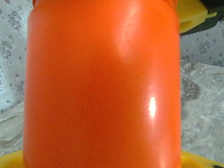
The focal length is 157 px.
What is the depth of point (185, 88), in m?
0.455
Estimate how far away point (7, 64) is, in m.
0.453
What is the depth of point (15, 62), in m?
0.469
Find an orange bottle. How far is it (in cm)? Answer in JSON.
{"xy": [100, 95], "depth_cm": 4.5}
